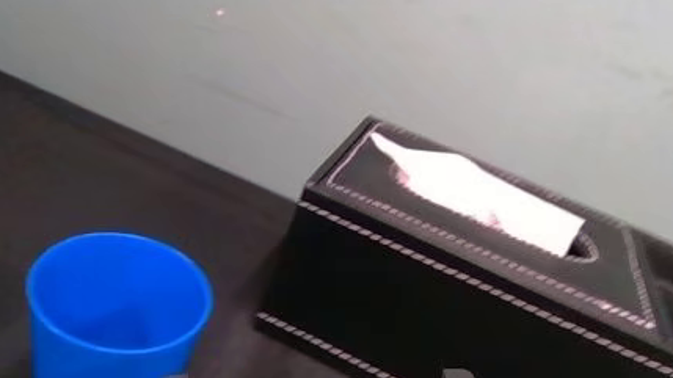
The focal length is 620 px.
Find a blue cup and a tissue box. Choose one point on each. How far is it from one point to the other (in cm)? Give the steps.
Blue cup: pixel (121, 301), depth ≈ 25.6 cm
Tissue box: pixel (623, 347), depth ≈ 26.7 cm
Gap in the image plane ≈ 21.7 cm
Depth gap = 26.7 - 25.6 = 1.1 cm
Distance = √(gap in the image plane² + depth gap²) = √(21.7² + 1.1²) = 21.7 cm
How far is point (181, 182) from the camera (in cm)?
45.0
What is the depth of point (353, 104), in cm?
69.7
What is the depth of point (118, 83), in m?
0.803
